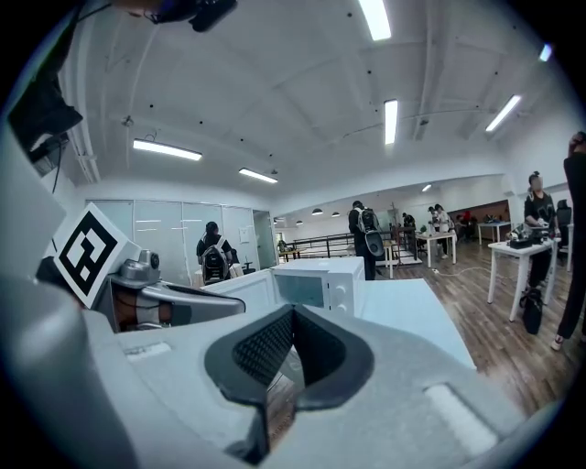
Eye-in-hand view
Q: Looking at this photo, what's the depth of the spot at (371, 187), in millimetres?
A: 3498 millimetres
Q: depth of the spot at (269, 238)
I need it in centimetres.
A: 512 centimetres
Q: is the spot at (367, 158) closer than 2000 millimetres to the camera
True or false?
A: false
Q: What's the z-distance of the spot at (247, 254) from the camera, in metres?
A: 4.13 metres
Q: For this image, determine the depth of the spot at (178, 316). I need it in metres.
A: 0.09 metres
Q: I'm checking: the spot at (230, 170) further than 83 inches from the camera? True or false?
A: true
